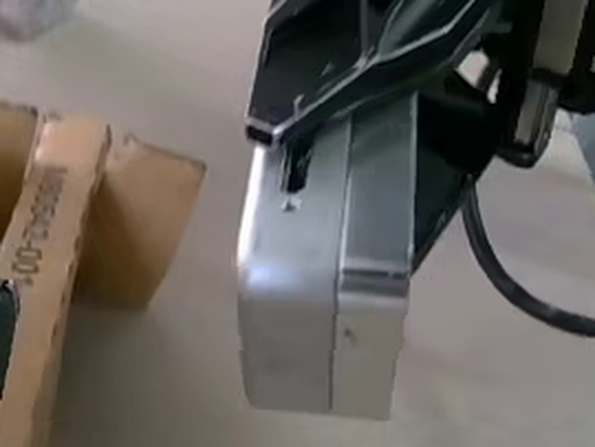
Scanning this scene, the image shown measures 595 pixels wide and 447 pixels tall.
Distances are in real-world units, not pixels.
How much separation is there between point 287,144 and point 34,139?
115 mm

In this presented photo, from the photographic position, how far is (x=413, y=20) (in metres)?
0.125

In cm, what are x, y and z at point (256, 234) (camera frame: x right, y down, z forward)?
(-0.6, 0.2, 11.5)

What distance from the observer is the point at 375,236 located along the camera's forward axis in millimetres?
115

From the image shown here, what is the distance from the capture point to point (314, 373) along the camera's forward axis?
0.402ft

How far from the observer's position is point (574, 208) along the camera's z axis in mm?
364

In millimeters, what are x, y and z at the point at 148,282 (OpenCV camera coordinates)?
(-41, 16, 235)

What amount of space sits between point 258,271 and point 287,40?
1.50 inches

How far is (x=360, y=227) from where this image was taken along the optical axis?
0.116m

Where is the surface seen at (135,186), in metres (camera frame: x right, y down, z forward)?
(-0.041, -0.009, 0.219)

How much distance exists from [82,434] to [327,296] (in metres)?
0.115

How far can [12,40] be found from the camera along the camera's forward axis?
0.314 meters

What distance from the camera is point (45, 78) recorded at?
30.5cm

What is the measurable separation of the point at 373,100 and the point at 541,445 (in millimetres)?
168

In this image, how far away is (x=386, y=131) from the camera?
0.125 m

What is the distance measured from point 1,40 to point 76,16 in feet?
0.127

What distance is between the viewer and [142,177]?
0.218 metres

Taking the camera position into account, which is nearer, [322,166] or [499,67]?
[322,166]
